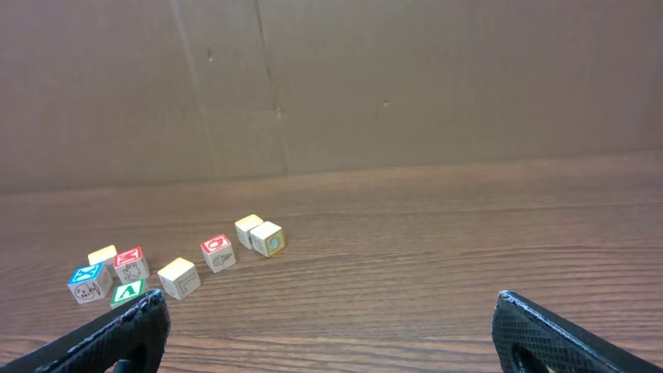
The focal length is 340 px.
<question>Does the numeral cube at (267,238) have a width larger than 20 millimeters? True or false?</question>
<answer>true</answer>
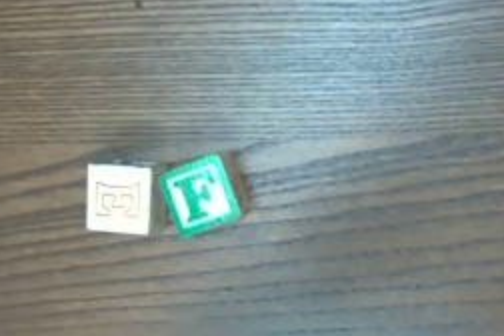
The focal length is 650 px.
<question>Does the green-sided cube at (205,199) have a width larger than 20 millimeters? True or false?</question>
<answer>true</answer>
